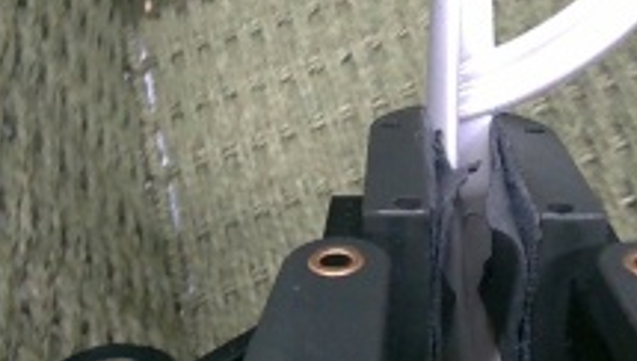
Input: Depth reading at the basket at (277, 90)? Measure in mm.
Output: 260 mm
Input: Looking at this photo, is pixel (170, 232) or pixel (4, 226) farther from where the picture was taken?
Output: pixel (170, 232)
Input: Estimate depth: pixel (499, 57). Measure in mm.
Output: 96 mm
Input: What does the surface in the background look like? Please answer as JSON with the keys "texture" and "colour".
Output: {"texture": "woven", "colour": "greenish tan"}
Input: Report the point-to-point distance between pixel (170, 232) and the basket at (277, 90). Measure in mm.
Output: 68 mm
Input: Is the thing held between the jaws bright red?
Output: No, it's white.
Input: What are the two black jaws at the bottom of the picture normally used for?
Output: They are used for gripping and holding objects.
